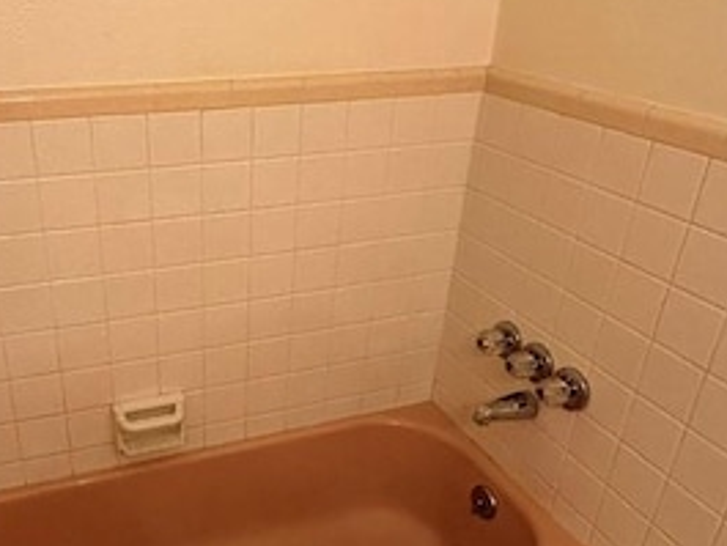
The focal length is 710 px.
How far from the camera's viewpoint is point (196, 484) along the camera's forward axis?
148 centimetres

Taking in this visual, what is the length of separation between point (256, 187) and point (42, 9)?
0.47 m

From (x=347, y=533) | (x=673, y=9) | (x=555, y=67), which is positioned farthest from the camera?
(x=347, y=533)

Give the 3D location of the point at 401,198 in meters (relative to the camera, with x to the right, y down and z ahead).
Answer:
(0.06, -0.15, 1.48)

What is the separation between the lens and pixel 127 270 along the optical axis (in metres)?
1.25

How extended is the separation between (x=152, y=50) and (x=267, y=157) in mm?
279

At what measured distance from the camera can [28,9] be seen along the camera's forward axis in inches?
40.5

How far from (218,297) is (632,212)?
0.72 metres

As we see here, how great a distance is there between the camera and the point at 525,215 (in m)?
1.41

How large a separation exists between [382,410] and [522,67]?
798 mm

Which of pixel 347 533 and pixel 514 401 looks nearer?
pixel 514 401

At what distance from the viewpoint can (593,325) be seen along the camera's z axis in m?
1.28

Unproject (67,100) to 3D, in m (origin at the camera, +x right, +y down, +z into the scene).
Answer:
(-0.48, -0.28, 1.09)

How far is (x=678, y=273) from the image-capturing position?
1.13 metres

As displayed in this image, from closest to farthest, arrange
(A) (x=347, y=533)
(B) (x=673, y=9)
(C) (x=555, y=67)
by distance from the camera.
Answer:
(B) (x=673, y=9) < (C) (x=555, y=67) < (A) (x=347, y=533)

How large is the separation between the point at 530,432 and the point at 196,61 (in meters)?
0.93

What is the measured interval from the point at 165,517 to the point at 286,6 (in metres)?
1.06

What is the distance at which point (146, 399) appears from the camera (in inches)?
53.8

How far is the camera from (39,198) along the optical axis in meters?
1.12

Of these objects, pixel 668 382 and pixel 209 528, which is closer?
pixel 668 382

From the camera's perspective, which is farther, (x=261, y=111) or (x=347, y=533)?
(x=347, y=533)

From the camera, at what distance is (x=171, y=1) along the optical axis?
1128mm

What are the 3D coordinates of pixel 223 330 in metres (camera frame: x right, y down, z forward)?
(-0.29, 0.12, 1.40)
